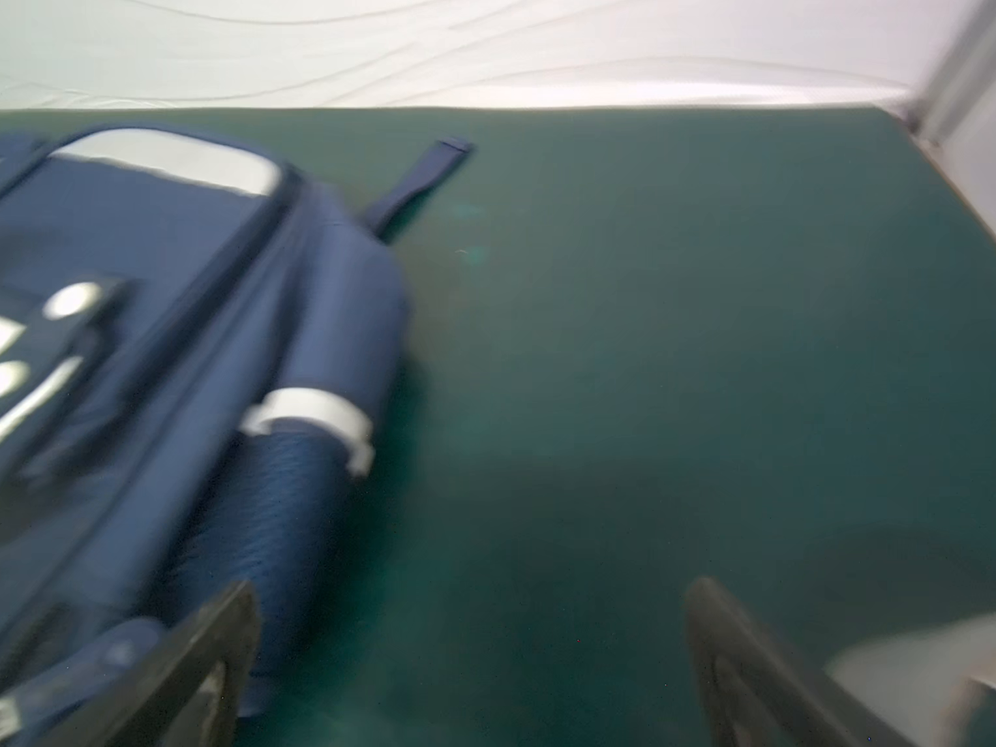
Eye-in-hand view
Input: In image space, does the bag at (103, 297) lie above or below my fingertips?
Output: Above.
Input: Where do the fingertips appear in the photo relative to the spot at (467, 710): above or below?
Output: Above.
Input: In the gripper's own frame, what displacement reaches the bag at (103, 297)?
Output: Left: 13.4 cm, up: 3.2 cm and forward: 9.5 cm.
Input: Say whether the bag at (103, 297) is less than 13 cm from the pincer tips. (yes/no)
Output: No.
